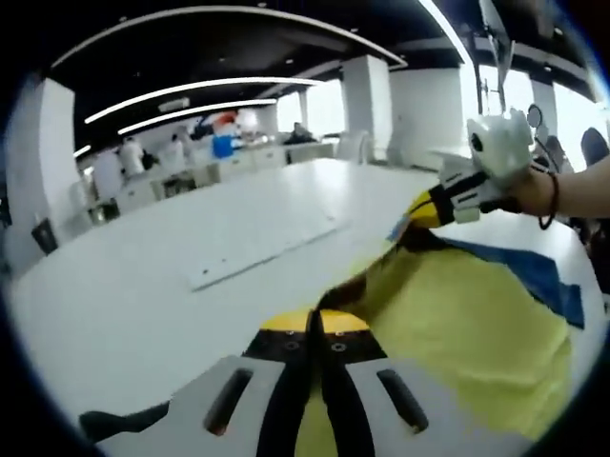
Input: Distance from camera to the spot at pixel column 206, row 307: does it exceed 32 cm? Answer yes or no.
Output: no
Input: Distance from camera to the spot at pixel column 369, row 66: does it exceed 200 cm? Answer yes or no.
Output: yes
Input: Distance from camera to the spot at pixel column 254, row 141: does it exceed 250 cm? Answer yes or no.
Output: yes
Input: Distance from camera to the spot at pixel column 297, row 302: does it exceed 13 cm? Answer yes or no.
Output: yes
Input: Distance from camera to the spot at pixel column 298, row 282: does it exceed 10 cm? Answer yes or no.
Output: yes
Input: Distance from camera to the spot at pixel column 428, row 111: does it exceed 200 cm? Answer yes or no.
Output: yes
